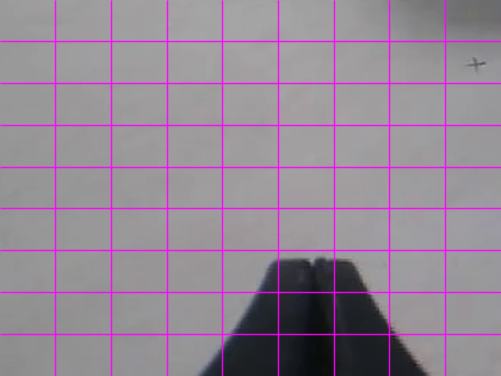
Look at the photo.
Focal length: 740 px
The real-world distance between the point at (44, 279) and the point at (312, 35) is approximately 16.0 cm.
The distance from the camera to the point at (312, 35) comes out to 34.4 cm.
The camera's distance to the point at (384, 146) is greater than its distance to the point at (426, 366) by 4.8 cm.
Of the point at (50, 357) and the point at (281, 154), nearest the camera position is the point at (50, 357).
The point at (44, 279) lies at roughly 28.2 cm from the camera.
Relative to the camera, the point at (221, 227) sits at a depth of 29.2 cm.
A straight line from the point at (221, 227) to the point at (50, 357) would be 7.4 cm long.
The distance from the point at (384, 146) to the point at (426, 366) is 9.3 cm.
